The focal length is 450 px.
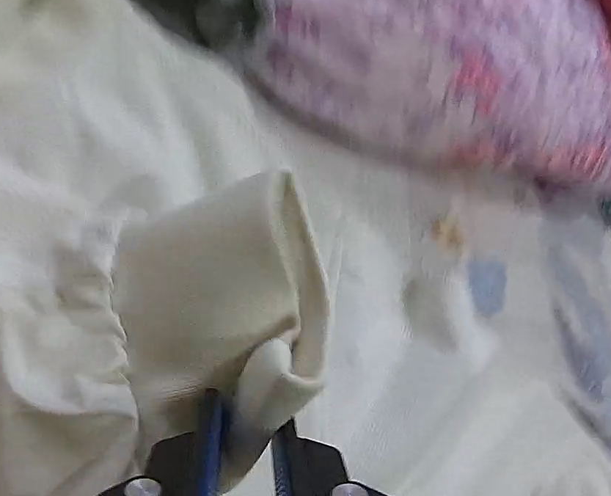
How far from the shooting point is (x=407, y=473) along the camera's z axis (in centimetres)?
22.7

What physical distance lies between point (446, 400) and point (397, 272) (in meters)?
0.09

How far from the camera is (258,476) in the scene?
18.0 centimetres

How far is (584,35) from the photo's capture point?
335 millimetres

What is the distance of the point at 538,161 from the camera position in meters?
0.33

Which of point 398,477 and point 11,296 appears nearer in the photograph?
point 11,296

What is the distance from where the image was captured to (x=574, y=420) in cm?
35.6

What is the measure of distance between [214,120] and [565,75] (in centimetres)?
29.2

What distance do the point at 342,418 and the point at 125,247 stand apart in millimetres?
135

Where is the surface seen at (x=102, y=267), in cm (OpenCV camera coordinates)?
(-7.3, 0.6, 15.1)

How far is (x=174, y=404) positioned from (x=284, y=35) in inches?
8.42

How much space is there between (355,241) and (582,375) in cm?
31.9

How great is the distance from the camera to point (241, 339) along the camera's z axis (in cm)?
11.6

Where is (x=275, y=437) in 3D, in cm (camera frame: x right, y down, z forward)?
(-0.6, 4.4, 9.9)

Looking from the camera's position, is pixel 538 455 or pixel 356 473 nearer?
pixel 356 473

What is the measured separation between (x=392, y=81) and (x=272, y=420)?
0.23 metres

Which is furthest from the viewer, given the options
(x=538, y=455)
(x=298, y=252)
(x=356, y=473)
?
(x=538, y=455)

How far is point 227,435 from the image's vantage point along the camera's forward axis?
0.10 metres

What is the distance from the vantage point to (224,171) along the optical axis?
223 mm

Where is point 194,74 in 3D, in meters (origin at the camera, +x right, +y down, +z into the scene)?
(-0.056, -0.093, 0.221)

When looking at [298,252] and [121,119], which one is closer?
[298,252]

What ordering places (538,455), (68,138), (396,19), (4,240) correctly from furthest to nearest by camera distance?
(538,455), (396,19), (68,138), (4,240)

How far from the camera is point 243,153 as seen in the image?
0.777 feet
